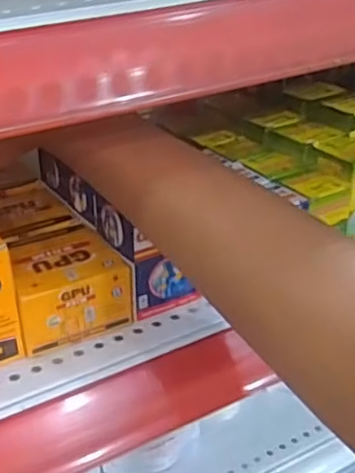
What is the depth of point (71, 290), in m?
0.337
